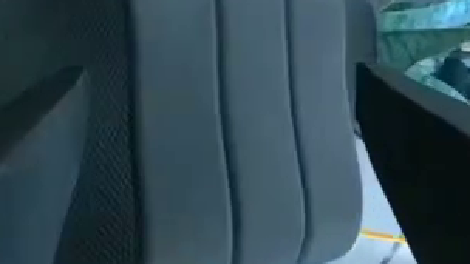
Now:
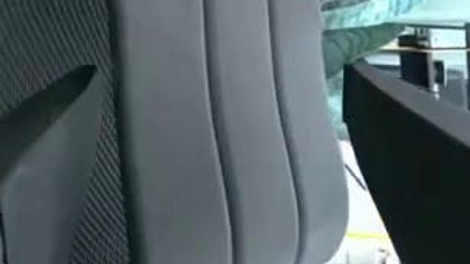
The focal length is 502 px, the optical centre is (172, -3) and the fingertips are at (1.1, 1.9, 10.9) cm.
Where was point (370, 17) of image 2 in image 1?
[443, 20]
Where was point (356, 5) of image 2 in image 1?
[429, 7]
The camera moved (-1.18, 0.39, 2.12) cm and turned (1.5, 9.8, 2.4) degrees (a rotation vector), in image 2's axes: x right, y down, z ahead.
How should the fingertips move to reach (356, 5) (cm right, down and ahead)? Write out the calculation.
Match in image 1: (429, 7)
Lens distortion: small
Corrected for the turn = (429, 7) rotated by (-1.5, -9.8, -2.4) degrees = (329, 11)
Disparity in x = 329 - 356 = -27 px
Pixels from centre = 329 - 172 = 157 px
Depth = (focal length * move right - pixels from centre * move ahead) / disparity = (502 * (-1.18) - 157 * 2.12) / (-27) = (-592.36 - 332.84) / (-27) = -925.2 / (-27) = 34.3 cm
Right of the camera = (x - centre x) * depth / focal length = (356 - 172) * 34.3 / 502 = 12.6 cm
Down from the camera = (y - centre y) * depth / focal length = (5 - (-3)) * 34.3 / 502 = 0.5 cm
Offset = (right, down, depth) - fingertips = (12.6, 0.5, 34.3) - (1.1, 1.9, 10.9) = (11.5, -1.4, 23.4) cm
Would the fingertips close on that exact spot? no
